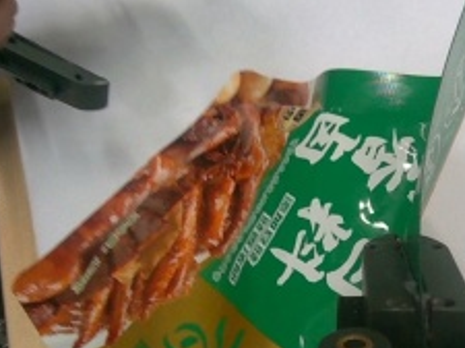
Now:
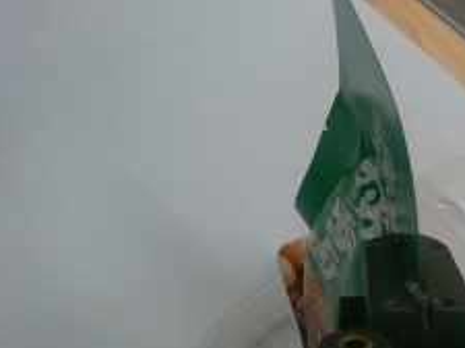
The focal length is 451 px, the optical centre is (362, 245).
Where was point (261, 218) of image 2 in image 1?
out of view
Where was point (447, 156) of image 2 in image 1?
out of view
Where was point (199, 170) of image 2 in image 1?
out of view
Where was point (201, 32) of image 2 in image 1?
out of view
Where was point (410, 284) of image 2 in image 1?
on the gripper
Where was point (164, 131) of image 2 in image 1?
out of view
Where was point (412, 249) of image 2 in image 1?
on the gripper
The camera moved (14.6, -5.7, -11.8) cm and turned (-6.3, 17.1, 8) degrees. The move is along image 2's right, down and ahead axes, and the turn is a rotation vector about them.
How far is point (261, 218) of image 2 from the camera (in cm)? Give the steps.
Same point in image 1: out of view, so can't triangulate
Depth by eye ≈ 34.4 cm
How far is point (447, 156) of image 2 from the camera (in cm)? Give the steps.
Same point in image 1: out of view, so can't triangulate
Depth by eye ≈ 37.9 cm
